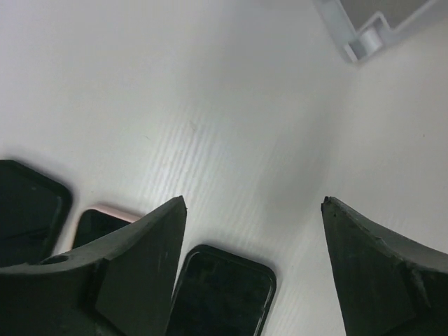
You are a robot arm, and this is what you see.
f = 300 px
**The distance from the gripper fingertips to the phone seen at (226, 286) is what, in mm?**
117

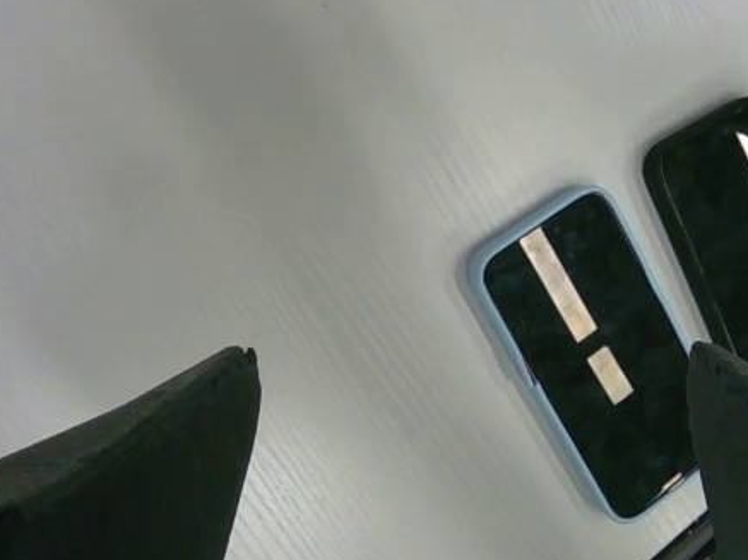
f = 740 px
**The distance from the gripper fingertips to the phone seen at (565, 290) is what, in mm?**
179

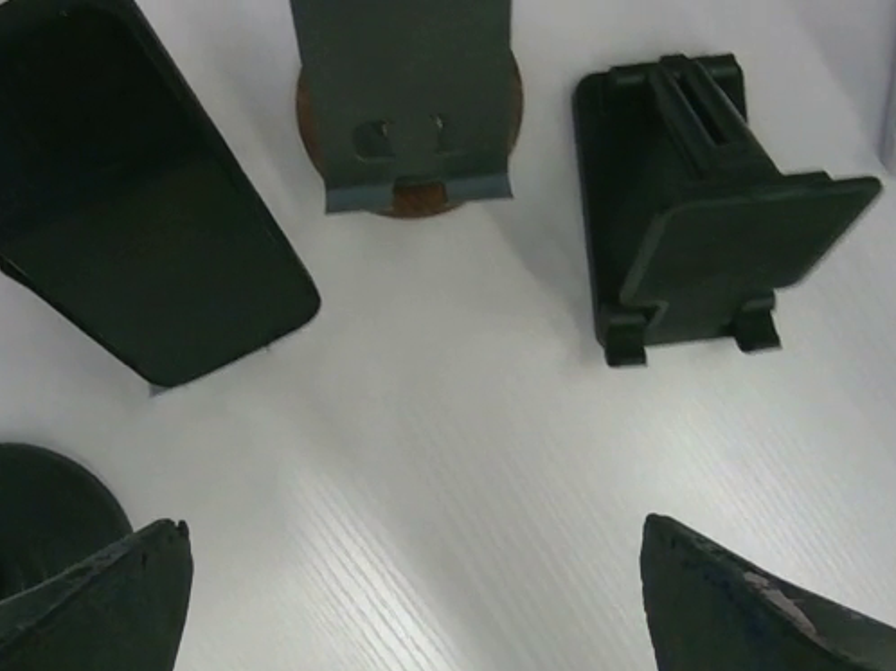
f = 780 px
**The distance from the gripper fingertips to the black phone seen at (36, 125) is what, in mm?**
143

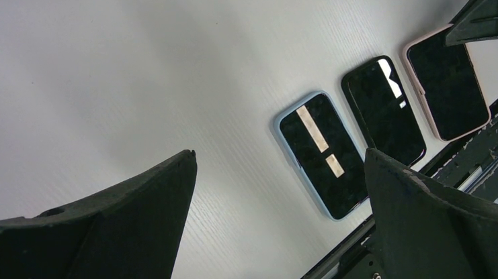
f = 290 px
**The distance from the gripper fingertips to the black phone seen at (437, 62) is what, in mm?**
333

